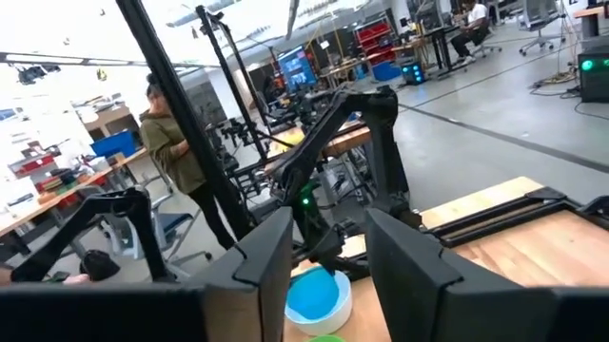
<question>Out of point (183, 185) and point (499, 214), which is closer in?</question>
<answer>Point (499, 214).</answer>
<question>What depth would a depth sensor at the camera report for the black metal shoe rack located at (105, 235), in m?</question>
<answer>Not in this picture.</answer>
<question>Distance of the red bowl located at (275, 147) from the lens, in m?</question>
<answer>Not in this picture.</answer>
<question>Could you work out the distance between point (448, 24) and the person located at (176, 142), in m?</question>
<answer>5.26 m.</answer>
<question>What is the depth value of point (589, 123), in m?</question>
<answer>2.72 m.</answer>
